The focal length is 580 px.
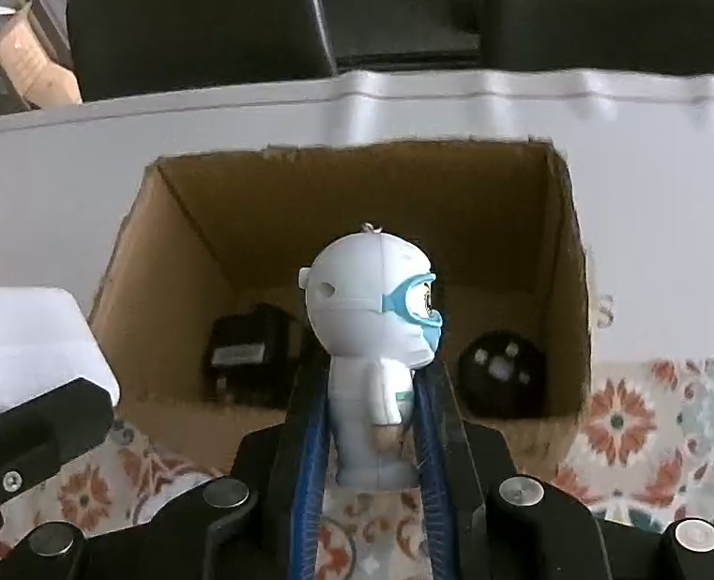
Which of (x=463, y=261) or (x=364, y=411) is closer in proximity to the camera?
(x=364, y=411)

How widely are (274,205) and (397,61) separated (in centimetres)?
144.0

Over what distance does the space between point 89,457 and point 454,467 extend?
40.9 cm

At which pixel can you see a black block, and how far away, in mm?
(253, 349), 375 mm

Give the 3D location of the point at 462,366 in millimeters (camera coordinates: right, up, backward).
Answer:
(65, -48, -353)

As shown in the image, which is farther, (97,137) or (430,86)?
(97,137)

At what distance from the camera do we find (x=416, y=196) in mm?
323

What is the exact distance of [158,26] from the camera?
61.9 centimetres

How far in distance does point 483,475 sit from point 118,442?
0.393 meters

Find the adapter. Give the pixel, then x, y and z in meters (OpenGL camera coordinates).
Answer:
(23, 349), at (-0.091, -0.018, -0.139)

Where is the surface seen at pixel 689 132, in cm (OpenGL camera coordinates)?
(30.0, 13.6, -44.6)

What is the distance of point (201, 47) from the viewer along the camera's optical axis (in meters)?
0.619

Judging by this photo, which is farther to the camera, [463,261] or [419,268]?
[463,261]

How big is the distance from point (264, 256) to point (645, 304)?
27.4 centimetres

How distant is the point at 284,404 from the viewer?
37.6 centimetres

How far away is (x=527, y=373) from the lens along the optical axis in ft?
1.113

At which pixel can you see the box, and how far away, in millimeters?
(572, 246), 251 millimeters

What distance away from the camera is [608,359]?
14.47 inches

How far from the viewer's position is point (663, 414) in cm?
34.0

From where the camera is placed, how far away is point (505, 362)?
34.1 centimetres
